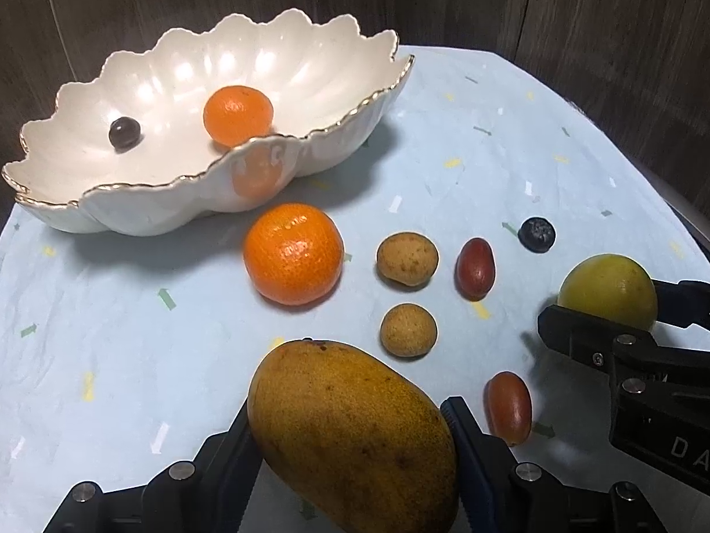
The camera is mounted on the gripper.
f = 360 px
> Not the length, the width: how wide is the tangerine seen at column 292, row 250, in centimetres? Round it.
4 cm
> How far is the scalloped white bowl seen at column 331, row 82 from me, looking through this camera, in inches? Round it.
The depth is 10 in.
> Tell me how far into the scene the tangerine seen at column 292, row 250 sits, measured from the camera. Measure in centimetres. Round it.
14 cm or so.
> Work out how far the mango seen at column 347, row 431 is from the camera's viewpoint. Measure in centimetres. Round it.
Somewhere near 9 cm.
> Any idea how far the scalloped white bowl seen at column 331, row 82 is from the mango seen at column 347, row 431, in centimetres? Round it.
Roughly 27 cm in a straight line.
